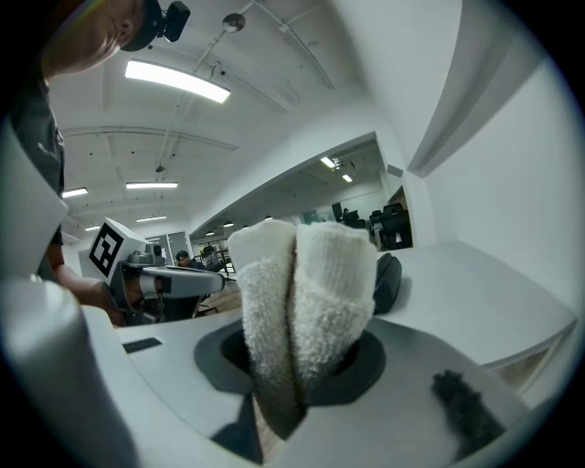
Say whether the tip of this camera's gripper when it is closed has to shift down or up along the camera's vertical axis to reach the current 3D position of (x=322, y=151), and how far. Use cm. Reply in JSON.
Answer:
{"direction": "up", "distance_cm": 131.9}

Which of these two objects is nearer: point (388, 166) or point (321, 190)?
point (388, 166)

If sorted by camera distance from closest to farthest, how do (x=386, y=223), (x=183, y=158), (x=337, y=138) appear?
(x=337, y=138) → (x=386, y=223) → (x=183, y=158)

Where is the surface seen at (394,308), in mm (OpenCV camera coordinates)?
(332, 243, 366)

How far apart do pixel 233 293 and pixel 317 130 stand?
367.0 centimetres

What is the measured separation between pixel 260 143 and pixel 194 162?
7.147 feet

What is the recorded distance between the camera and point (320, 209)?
5886mm

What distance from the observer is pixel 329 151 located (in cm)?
186.0

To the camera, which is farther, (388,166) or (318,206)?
(318,206)

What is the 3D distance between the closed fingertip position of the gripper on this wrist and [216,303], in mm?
3224

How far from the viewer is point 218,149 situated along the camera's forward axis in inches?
114.40

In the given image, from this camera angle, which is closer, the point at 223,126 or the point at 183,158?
the point at 223,126

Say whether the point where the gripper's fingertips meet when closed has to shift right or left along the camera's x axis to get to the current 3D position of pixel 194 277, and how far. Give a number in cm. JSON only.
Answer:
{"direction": "left", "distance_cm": 11.3}

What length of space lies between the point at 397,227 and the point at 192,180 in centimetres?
584.8

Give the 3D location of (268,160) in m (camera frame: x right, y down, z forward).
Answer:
(-0.504, -1.463, 2.469)

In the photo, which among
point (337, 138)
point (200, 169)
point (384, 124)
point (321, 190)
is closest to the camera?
point (384, 124)

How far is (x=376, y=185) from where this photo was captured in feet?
16.324

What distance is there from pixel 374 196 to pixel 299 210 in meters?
3.245

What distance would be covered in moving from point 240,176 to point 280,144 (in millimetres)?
1276

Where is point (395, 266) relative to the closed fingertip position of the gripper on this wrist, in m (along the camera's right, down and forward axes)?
(0.389, 0.065, 0.340)

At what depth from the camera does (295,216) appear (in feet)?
19.585

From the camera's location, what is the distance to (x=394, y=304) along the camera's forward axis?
0.385 m

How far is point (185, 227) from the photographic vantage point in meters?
5.537

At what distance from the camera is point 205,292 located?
0.147 m

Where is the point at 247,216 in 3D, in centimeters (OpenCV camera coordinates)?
(-212.6, -86.9, 603.0)

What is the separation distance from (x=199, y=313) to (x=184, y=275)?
2.461m

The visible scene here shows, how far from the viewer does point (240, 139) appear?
8.895 ft
